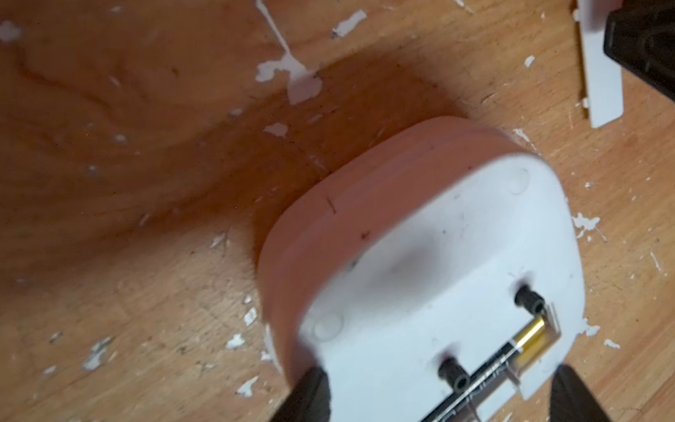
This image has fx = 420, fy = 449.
(1) Guess how far point column 656, row 417 is from the lens. In inches, please.
Solution: 10.7 inches.
(2) What's the camera's distance to point column 518, row 118 in inches?
Solution: 5.6 inches.
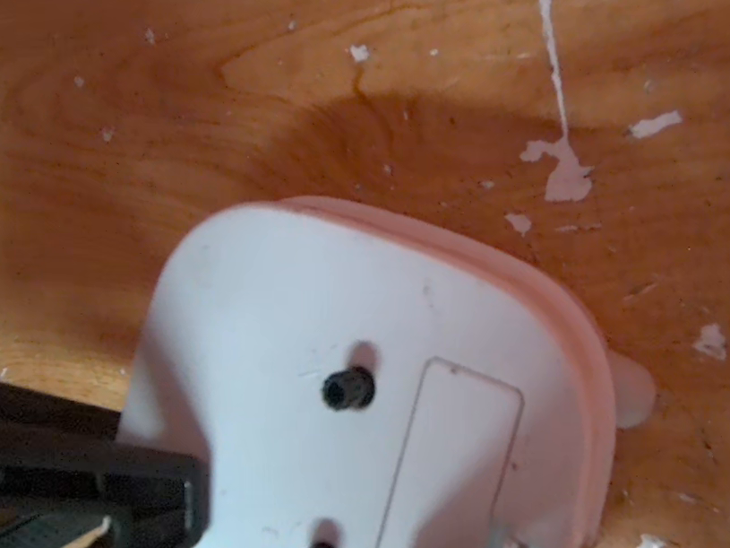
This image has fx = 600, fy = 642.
(3) Guess how far point column 653, row 409 is from the lens. In inches, please.
Solution: 4.6 inches.
(4) What's the camera's distance to point column 280, row 281 in inches?
Solution: 4.5 inches.
